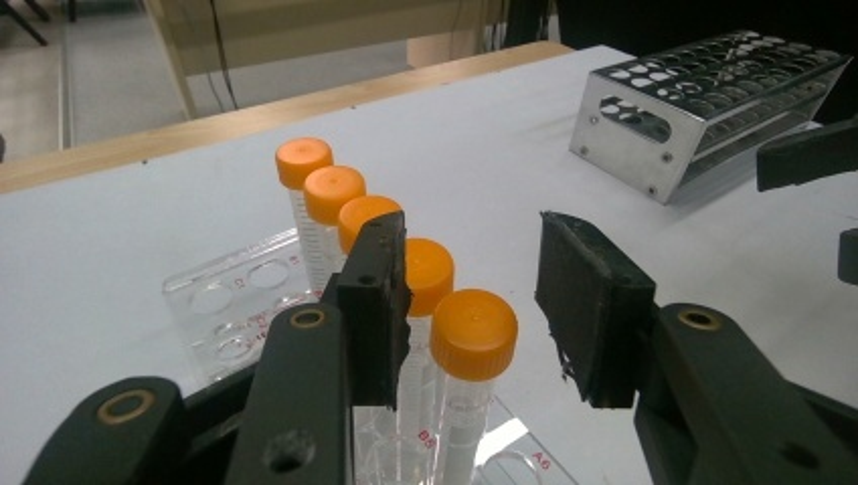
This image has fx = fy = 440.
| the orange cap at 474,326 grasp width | 20 mm |
